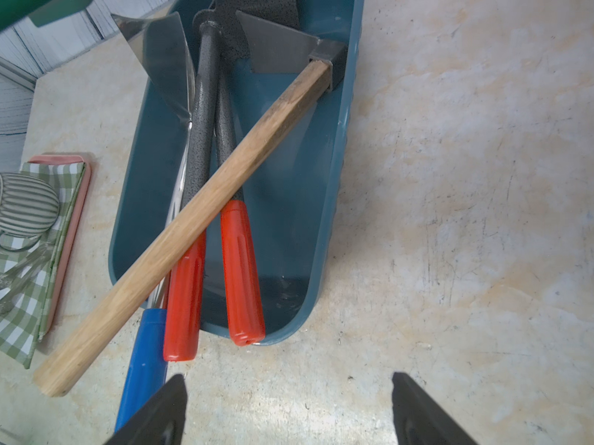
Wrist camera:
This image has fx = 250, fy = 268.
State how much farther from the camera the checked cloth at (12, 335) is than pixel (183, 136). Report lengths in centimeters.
8.2cm.
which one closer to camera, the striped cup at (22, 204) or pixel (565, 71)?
Pixel (565, 71).
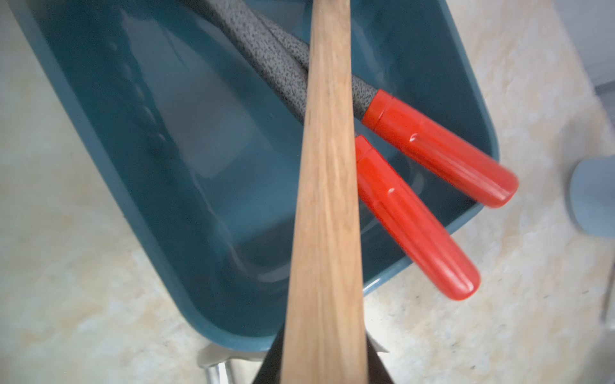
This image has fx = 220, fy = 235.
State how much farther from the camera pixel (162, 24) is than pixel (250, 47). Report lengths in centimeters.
4.1cm.
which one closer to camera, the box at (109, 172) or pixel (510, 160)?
The box at (109, 172).
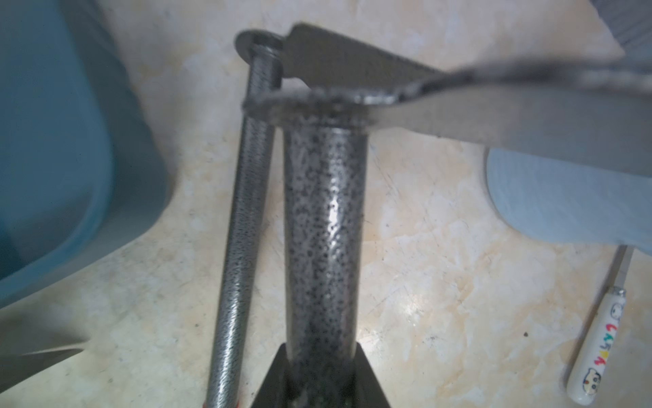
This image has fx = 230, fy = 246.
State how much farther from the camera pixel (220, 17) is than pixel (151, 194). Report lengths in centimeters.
3.2cm.
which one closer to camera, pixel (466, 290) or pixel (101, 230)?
Pixel (101, 230).
